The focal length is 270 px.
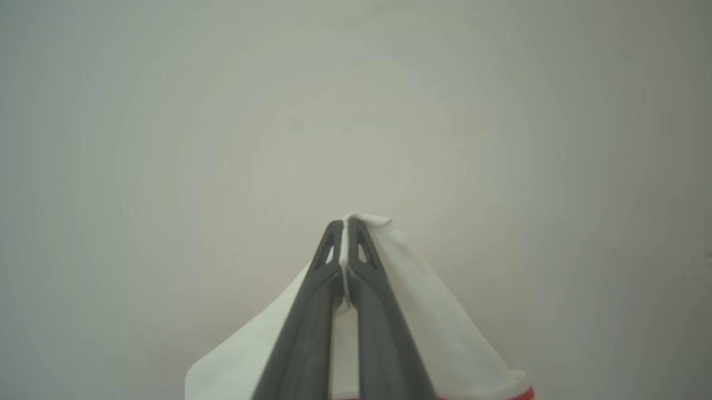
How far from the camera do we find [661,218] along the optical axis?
0.21 meters

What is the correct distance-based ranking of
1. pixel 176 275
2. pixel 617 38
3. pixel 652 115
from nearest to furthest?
pixel 652 115, pixel 617 38, pixel 176 275

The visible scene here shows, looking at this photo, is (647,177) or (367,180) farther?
(367,180)

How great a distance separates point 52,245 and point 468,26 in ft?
2.19

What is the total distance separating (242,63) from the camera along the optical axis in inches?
12.62

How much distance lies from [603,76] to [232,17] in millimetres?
392

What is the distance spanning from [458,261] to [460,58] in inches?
8.04

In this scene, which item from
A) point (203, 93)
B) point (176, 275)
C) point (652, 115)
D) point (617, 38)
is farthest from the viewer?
point (176, 275)

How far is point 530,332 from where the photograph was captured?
25.2 cm

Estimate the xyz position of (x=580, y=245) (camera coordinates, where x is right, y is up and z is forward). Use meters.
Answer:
(0.191, -0.022, 0.227)

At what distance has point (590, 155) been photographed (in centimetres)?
21.4

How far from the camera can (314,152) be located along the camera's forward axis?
33.6 cm

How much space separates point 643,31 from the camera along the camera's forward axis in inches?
9.23

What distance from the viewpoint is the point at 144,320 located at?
435 millimetres

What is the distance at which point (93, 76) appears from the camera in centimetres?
35.1

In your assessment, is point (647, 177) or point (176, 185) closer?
point (647, 177)

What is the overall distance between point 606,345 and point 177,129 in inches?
21.05

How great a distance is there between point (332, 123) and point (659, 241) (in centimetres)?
32.8

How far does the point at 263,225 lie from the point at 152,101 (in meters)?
0.22

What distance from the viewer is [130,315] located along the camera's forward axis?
1.439 ft

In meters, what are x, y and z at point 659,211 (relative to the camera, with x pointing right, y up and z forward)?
(0.247, 0.007, 0.209)

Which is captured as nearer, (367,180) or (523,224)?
(523,224)

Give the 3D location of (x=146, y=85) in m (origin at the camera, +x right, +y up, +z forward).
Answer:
(-0.274, 0.176, 0.344)
